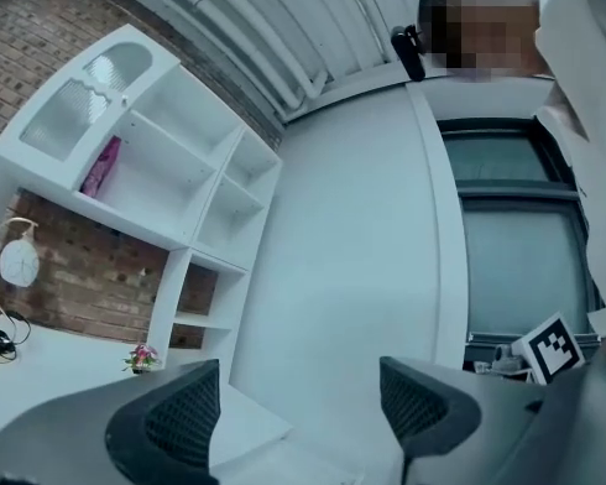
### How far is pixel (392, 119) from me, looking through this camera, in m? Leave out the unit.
0.972

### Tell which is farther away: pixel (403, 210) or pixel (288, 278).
pixel (288, 278)

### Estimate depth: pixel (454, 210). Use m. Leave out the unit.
0.606

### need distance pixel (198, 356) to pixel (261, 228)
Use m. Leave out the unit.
0.713

